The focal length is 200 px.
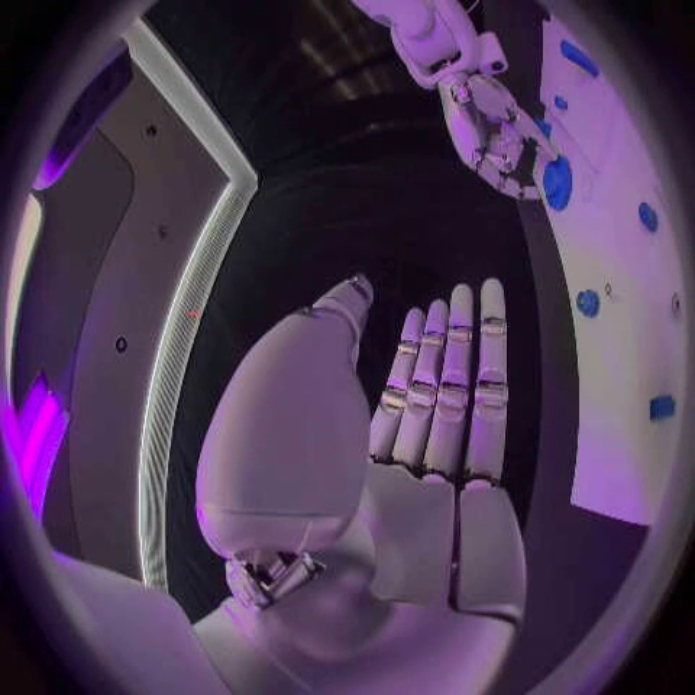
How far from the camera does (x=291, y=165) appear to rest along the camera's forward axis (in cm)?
112.5

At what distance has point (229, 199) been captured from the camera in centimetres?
119.6

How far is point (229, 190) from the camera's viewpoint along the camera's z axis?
1.218 metres

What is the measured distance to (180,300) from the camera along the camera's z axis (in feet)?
3.102

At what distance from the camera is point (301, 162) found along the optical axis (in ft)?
3.487
